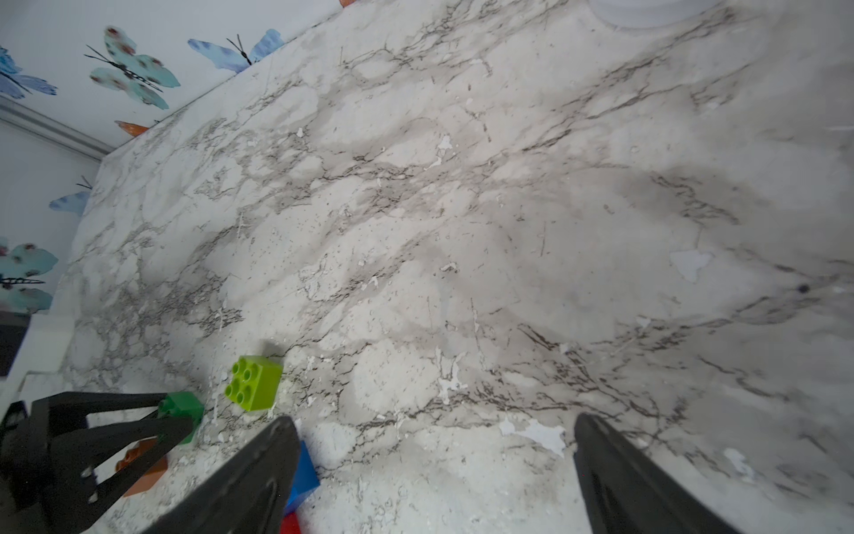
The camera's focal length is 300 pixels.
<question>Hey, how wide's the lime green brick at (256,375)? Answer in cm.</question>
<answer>3.7 cm wide.</answer>
